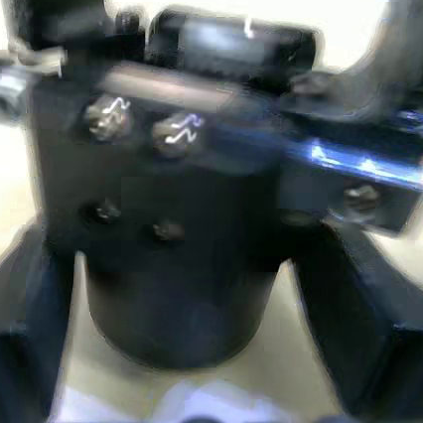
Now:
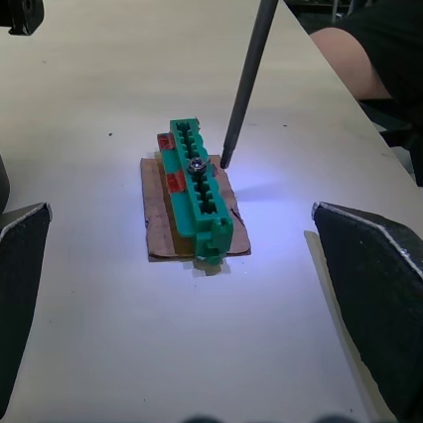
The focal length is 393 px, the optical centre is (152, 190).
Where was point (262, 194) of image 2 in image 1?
out of view
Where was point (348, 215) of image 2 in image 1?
on the gripper
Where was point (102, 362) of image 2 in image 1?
out of view
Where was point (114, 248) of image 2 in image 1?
hidden
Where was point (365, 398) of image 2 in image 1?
out of view
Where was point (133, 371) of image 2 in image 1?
out of view
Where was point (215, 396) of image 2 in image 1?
out of view
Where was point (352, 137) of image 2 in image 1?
out of view
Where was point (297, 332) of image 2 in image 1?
out of view
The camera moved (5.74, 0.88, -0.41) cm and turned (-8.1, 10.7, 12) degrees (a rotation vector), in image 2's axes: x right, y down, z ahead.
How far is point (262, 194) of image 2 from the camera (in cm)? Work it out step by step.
Match in image 1: out of view, so can't triangulate
Depth ~ 12.1 cm
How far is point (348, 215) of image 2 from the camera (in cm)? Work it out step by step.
Match in image 1: it moves with the camera, so can't triangulate
Depth ~ 8.5 cm
